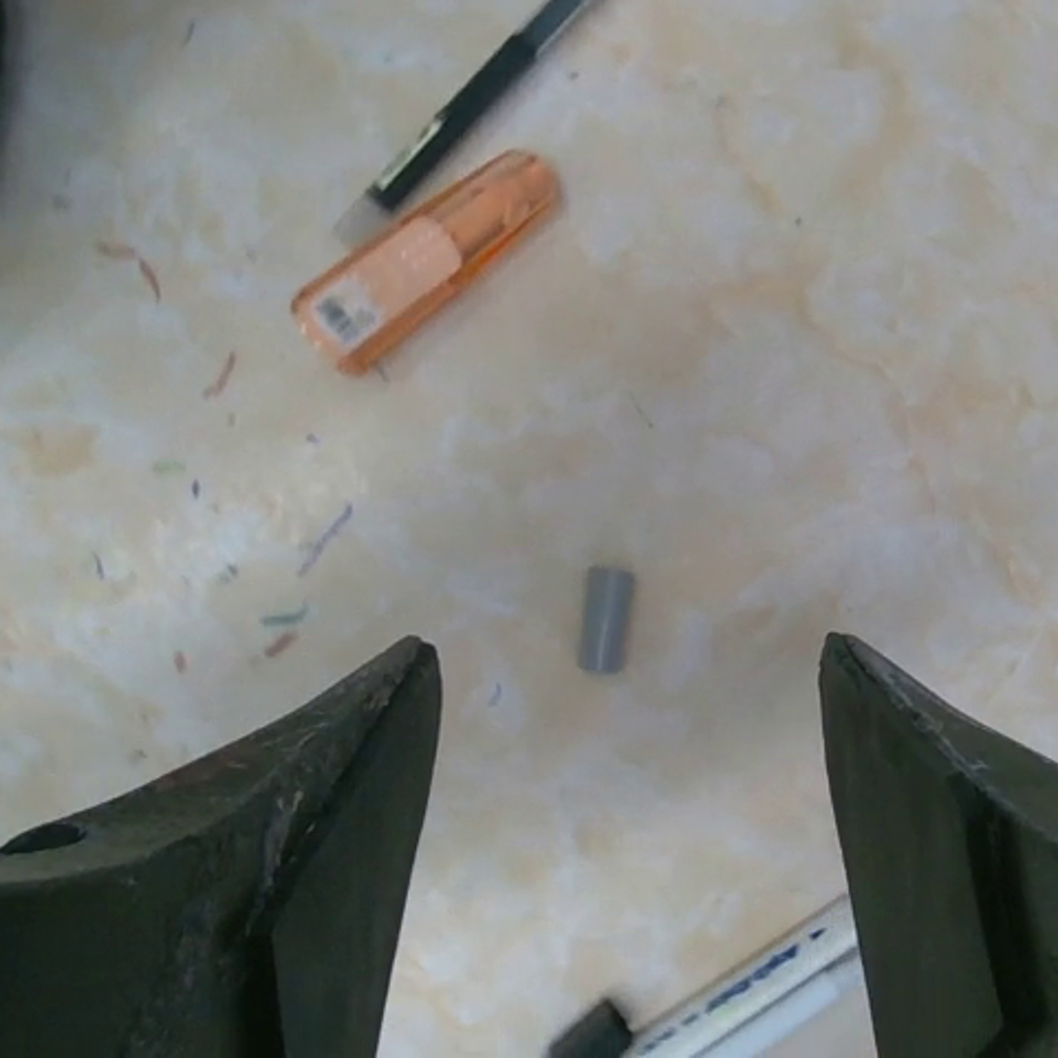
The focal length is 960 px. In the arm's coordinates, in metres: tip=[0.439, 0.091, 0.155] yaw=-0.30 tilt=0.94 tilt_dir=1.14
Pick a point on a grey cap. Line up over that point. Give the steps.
Grey cap: at (605, 618)
Where the gripper would land: (554, 632)
Gap right in the image ≈ 0.015 m
Gap up in the image ≈ 0.003 m
Image right, in the arm's axes = (cos(yaw), sin(yaw)) = (cos(-0.30), sin(-0.30)) = (0.955, -0.296)
Image up, in the arm's axes = (-sin(yaw), cos(yaw)) = (0.296, 0.955)
Move = gap right × image right + gap up × image up = 0.015 × (0.955, -0.296) + 0.003 × (0.296, 0.955) = (0.015, -0.002) m
Goal = tip + move = (0.439, 0.091) + (0.015, -0.002) = (0.454, 0.089) m
Distance to move = √(0.015² + (-0.002)²) = 0.015 m
Lined up before the move (within 0.02 m)? 0.015 < 0.02, so yes
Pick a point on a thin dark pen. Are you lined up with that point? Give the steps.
Thin dark pen: at (472, 100)
Where the gripper would land: (554, 632)
Gap right in the image ≈ -0.027 m
Gap up in the image ≈ 0.156 m
Image right, in the arm's axes = (cos(yaw), sin(yaw)) = (cos(-0.30), sin(-0.30)) = (0.955, -0.296)
Image up, in the arm's axes = (-sin(yaw), cos(yaw)) = (0.296, 0.955)
Move = gap right × image right + gap up × image up = -0.027 × (0.955, -0.296) + 0.156 × (0.296, 0.955) = (0.020, 0.157) m
Goal = tip + move = (0.439, 0.091) + (0.020, 0.157) = (0.459, 0.248) m
Distance to move = √(0.020² + 0.157²) = 0.158 m
Lined up (within 0.02 m)? 0.158 ≥ 0.02, so no
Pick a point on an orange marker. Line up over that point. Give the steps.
Orange marker: at (424, 258)
Where the gripper would land: (554, 632)
Gap right in the image ≈ -0.040 m
Gap up in the image ≈ 0.105 m
Image right, in the arm's axes = (cos(yaw), sin(yaw)) = (cos(-0.30), sin(-0.30)) = (0.955, -0.296)
Image up, in the arm's axes = (-sin(yaw), cos(yaw)) = (0.296, 0.955)
Move = gap right × image right + gap up × image up = -0.040 × (0.955, -0.296) + 0.105 × (0.296, 0.955) = (-0.007, 0.112) m
Goal = tip + move = (0.439, 0.091) + (-0.007, 0.112) = (0.432, 0.203) m
Distance to move = √((-0.007)² + 0.112²) = 0.112 m
Lined up before the move (within 0.02 m)? 0.112 ≥ 0.02, so no
